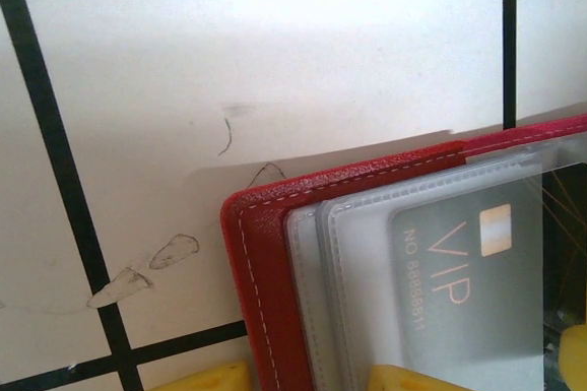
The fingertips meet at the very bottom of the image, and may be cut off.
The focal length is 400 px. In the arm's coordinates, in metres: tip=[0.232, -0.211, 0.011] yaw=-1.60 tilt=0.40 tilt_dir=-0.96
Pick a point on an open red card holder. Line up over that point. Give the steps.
Open red card holder: pixel (261, 284)
Where the gripper would land: (310, 382)
Offset right in the image ~ -0.012 m
Offset up in the image ~ 0.027 m
Image right, in the arm's axes = (cos(yaw), sin(yaw)) = (cos(-1.60), sin(-1.60)) = (-0.029, -1.000)
Image up, in the arm's axes = (-sin(yaw), cos(yaw)) = (1.000, -0.029)
Move = offset right * image right + offset up * image up = -0.012 * (-0.029, -1.000) + 0.027 * (1.000, -0.029) = (0.027, 0.011) m
New position = tip + move = (0.232, -0.211) + (0.027, 0.011) = (0.259, -0.200) m
Length of the move = sqrt(0.027**2 + 0.011**2) = 0.029 m
Lined up before moving (within 0.02 m)? 0.029 >= 0.02, so no
